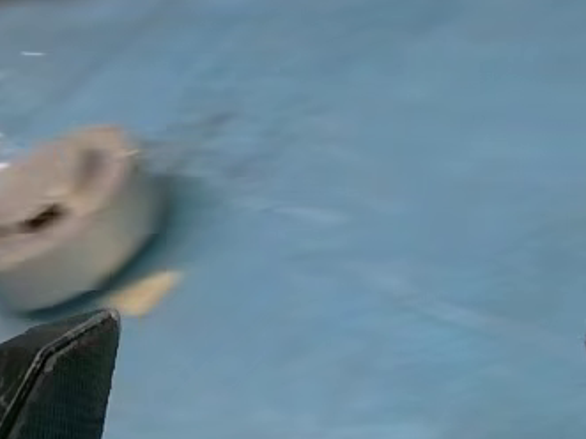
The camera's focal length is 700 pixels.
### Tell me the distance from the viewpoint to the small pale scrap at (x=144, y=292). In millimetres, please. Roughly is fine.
about 278 millimetres

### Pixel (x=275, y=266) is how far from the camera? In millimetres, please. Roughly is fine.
about 258 millimetres

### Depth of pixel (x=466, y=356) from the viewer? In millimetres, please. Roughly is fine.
about 195 millimetres

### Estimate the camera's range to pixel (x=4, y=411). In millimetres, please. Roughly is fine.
about 68 millimetres

